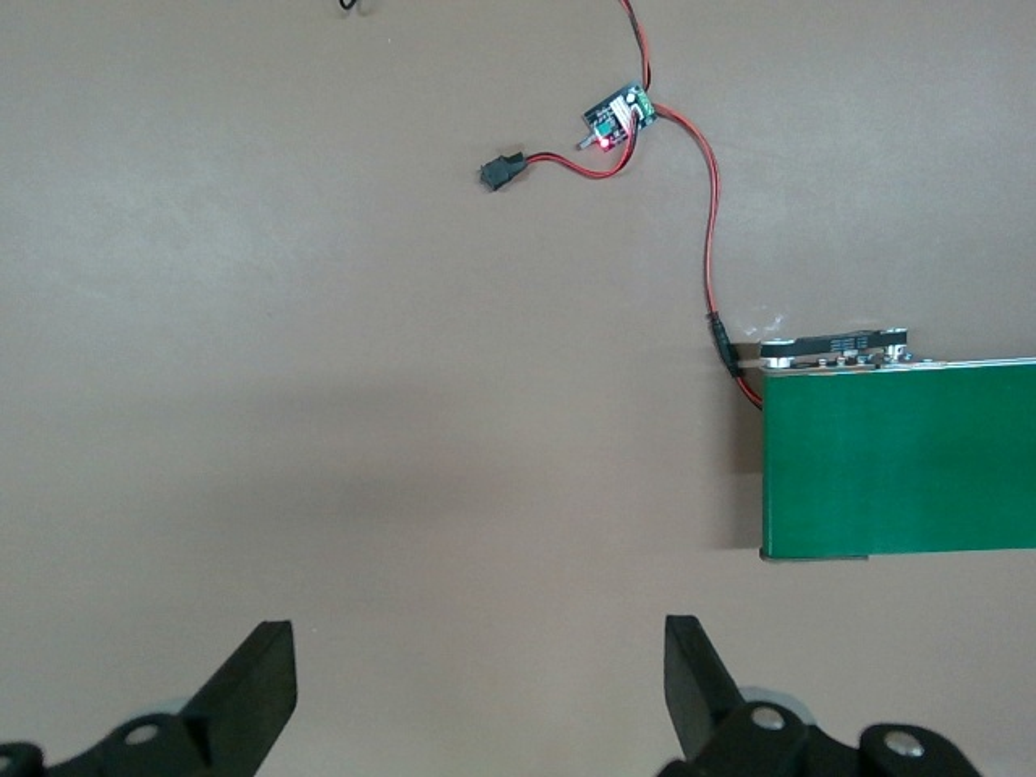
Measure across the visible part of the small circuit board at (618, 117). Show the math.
Physical size ≈ 6.4 cm
Edges: (580, 143), (648, 97)
Size in pixels = √((648 − 580)² + (143 − 97)²) = 82 px
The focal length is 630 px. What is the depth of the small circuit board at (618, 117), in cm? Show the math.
Depth = focal length × physical size / size in pixels = 630 × 6.4 / 82 = 49.2 cm
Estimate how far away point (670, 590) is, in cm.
58.7
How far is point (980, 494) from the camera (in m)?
0.478
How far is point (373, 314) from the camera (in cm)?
55.6
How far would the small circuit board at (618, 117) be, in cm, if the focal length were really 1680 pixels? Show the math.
Depth = focal length × physical size / size in pixels = 1680 × 6.4 / 82 = 131.1 cm
